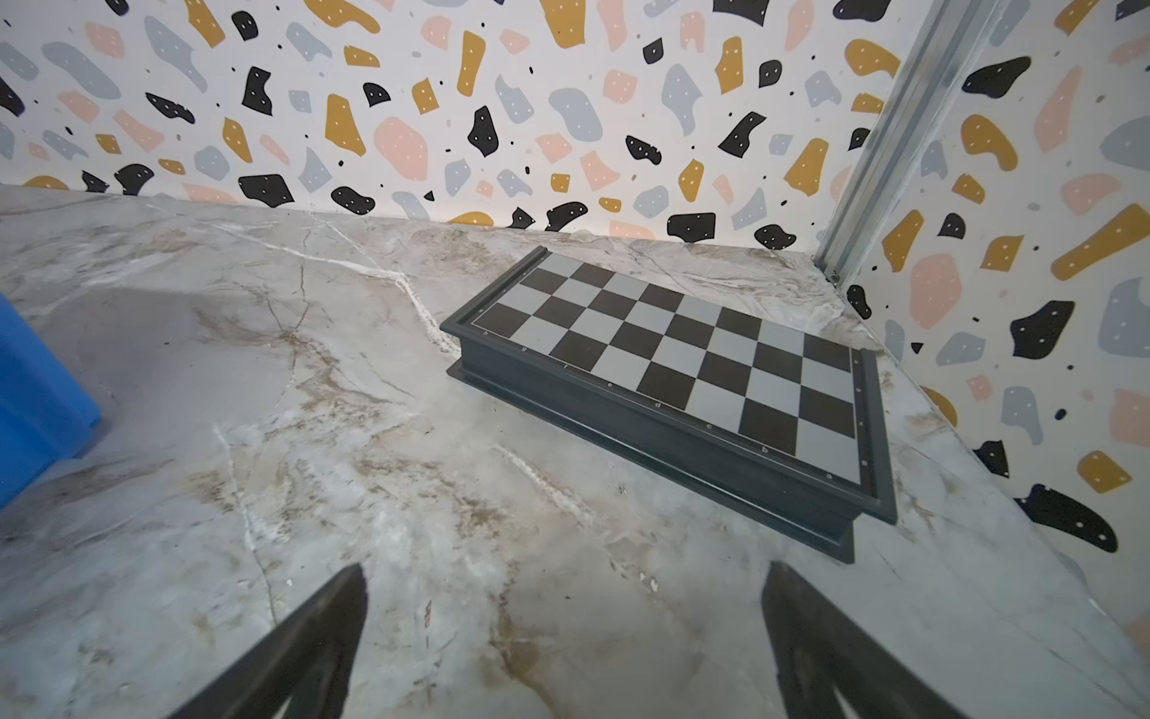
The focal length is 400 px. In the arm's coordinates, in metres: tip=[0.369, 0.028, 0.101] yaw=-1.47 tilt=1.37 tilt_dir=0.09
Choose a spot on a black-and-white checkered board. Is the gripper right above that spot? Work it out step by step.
Black-and-white checkered board: at (764, 380)
Spot straight below the gripper: (545, 703)
Error right in the picture ≈ 0.120 m
Error up in the picture ≈ 0.129 m
Picture right, in the arm's axes = (cos(yaw), sin(yaw)) = (cos(-1.47), sin(-1.47)) = (0.101, -0.995)
Picture up, in the arm's axes = (-sin(yaw), cos(yaw)) = (0.995, 0.101)
Move = error right × picture right + error up × picture up = 0.120 × (0.101, -0.995) + 0.129 × (0.995, 0.101) = (0.140, -0.106) m
New position = tip + move = (0.369, 0.028) + (0.140, -0.106) = (0.509, -0.078) m
Distance to move = √(0.140² + (-0.106)²) = 0.176 m
Lined up (within 0.02 m)? 0.176 ≥ 0.02, so no
